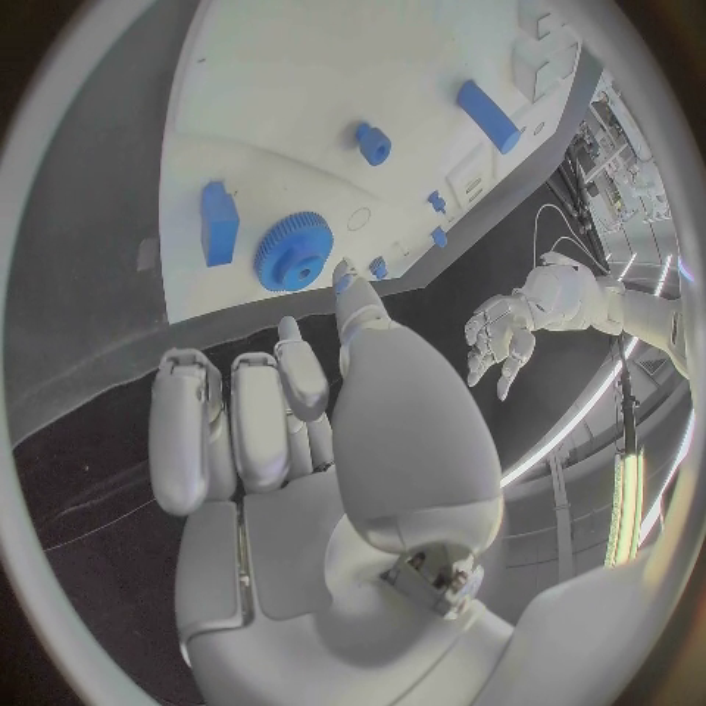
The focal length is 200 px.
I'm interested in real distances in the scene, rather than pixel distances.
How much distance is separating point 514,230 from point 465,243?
270mm

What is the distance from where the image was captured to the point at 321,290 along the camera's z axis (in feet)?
0.788

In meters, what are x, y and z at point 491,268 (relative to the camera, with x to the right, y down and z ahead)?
(0.556, -0.259, 0.610)

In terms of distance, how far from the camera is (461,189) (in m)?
0.182

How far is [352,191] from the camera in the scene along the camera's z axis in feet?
0.411

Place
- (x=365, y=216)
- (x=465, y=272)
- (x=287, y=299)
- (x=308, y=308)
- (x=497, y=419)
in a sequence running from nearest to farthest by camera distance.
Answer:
(x=365, y=216) → (x=287, y=299) → (x=308, y=308) → (x=465, y=272) → (x=497, y=419)

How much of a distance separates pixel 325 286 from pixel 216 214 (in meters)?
0.175

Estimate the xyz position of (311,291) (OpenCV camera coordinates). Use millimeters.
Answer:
(-41, -58, 227)

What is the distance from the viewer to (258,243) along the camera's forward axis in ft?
0.381

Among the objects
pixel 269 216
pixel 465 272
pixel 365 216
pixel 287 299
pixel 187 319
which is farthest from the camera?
pixel 465 272

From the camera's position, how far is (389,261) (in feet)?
0.934

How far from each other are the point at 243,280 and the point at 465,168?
0.230 m

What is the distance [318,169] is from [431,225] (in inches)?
8.89

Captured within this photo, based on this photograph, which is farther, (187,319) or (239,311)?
(239,311)

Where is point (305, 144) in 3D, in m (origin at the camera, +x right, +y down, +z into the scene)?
(-0.017, -0.071, 0.065)

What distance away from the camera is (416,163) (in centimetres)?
11.1

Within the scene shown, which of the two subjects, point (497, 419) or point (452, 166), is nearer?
point (452, 166)

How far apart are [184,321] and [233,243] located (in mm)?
100

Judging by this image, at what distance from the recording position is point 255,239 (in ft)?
0.365

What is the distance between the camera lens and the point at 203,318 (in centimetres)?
14.4

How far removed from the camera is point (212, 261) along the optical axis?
0.072 meters

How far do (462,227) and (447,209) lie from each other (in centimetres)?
15.6

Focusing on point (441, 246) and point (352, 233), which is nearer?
point (352, 233)
